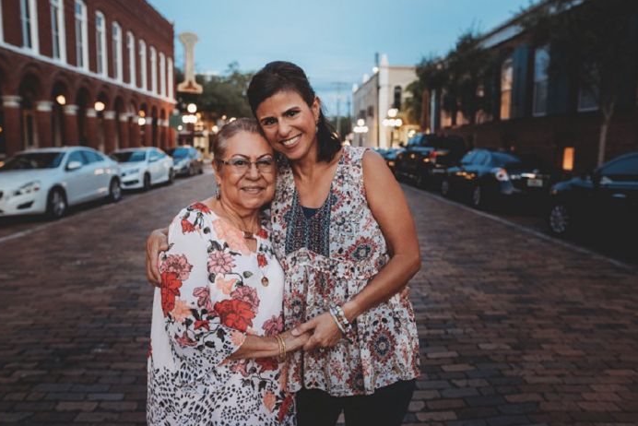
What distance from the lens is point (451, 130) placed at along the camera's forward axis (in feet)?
99.7

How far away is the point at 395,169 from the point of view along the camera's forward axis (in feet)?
70.0

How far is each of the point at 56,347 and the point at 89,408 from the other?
1.22 meters

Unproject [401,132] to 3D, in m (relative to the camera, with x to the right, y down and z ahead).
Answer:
(8.46, -8.28, 48.98)

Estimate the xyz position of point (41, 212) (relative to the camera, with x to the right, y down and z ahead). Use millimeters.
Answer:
(-6060, -12, 10415)

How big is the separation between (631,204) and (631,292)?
220cm

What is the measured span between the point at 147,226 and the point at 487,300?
7292mm

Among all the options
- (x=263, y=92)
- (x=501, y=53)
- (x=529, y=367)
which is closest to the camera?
(x=263, y=92)

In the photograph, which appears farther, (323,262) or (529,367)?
(529,367)

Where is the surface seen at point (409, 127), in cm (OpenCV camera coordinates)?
(873, -821, 4592)

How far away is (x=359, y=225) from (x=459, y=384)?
7.80 feet

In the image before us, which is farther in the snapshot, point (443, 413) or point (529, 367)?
point (529, 367)

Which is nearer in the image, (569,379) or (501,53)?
(569,379)

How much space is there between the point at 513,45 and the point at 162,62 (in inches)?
953

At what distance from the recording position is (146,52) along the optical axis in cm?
3129

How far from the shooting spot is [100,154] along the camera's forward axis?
13803 mm

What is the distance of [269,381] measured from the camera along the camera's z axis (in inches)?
67.4

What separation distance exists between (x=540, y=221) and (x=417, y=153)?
7955 millimetres

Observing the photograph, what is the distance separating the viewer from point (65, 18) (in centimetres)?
2104

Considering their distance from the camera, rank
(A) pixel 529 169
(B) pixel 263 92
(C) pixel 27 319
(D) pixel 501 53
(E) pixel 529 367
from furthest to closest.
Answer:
(D) pixel 501 53 > (A) pixel 529 169 > (C) pixel 27 319 > (E) pixel 529 367 > (B) pixel 263 92

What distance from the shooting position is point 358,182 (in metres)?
1.75

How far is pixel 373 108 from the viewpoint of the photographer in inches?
2366

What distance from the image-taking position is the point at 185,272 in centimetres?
150
